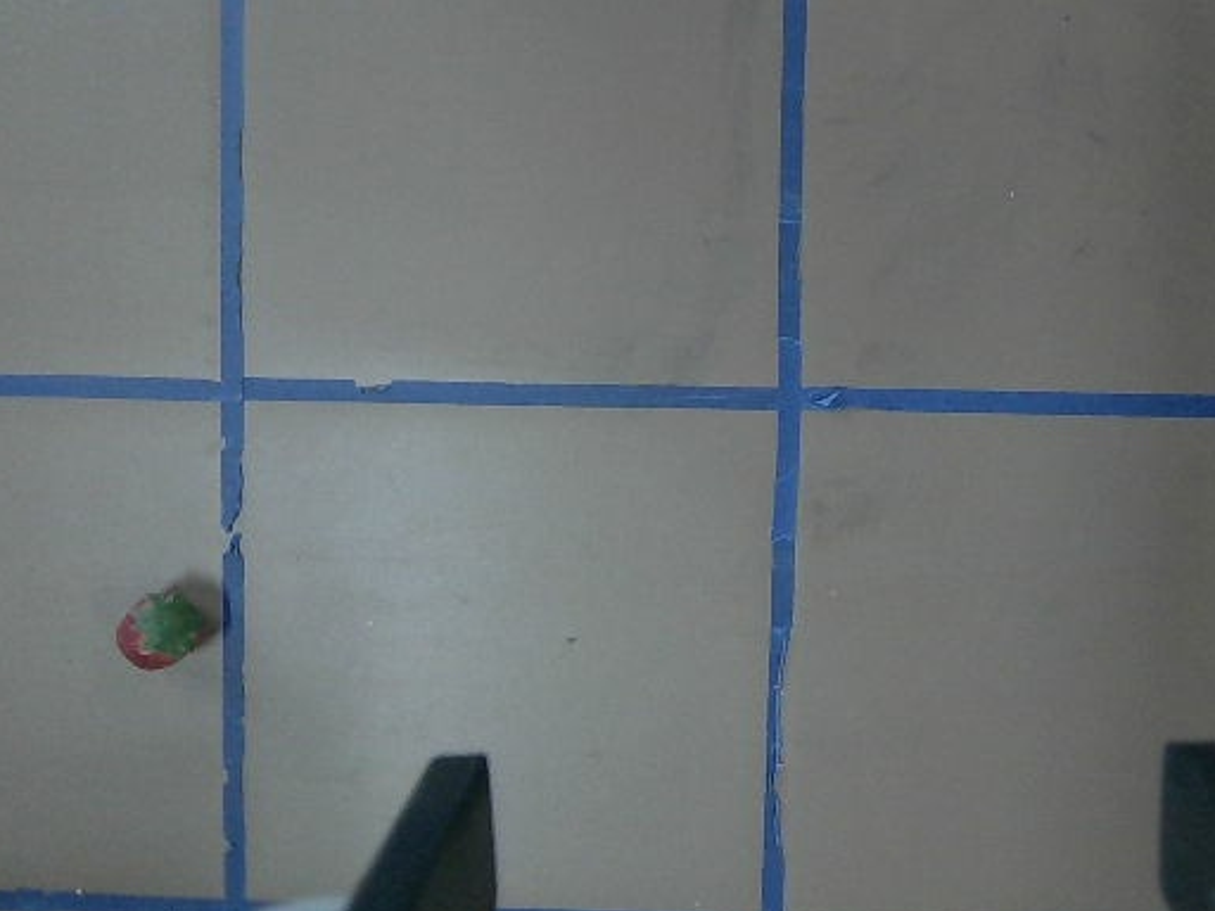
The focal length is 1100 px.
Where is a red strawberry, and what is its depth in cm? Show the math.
Location: (167, 625)
Opposite edges: (134, 605), (185, 655)
Apparent span = sqrt((185 - 134)^2 + (655 - 605)^2) = 71 px
Actual span ≈ 3.0 cm
Distance = focal length * actual span / apparent span = 1100 * 3.0 / 71 = 46.5 cm
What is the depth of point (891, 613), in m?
0.483
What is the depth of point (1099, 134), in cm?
46.7
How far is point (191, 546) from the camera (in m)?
0.486
